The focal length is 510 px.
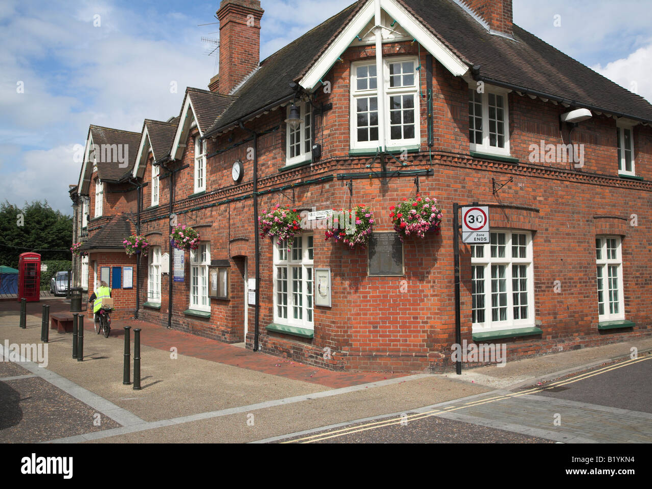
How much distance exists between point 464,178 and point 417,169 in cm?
109

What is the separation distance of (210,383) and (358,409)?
330 cm

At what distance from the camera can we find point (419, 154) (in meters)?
10.2

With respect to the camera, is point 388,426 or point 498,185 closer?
point 388,426

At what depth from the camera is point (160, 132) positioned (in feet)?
67.3

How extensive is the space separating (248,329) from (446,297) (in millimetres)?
6106

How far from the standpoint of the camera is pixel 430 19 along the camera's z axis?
1180cm

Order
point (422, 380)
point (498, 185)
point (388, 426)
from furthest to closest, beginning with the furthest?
point (498, 185)
point (422, 380)
point (388, 426)

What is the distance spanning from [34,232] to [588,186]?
4874 centimetres

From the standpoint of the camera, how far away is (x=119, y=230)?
72.5 ft

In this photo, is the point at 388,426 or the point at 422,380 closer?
the point at 388,426

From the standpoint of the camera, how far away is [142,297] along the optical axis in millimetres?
20995

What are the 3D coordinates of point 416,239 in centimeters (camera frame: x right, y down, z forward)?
(179, -10, 1015)

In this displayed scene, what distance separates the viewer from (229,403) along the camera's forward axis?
8.04 m

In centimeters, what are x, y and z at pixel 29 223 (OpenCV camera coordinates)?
(-2785, -200, 4810)

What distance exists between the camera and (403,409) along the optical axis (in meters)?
7.56

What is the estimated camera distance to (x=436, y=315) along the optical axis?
393 inches

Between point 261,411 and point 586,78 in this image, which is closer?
point 261,411

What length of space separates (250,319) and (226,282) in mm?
1398

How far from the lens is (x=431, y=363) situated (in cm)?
991

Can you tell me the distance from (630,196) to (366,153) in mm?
8291

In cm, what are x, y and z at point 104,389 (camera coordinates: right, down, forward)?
(-391, 256, 903)

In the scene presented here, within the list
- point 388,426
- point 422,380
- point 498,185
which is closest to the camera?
point 388,426
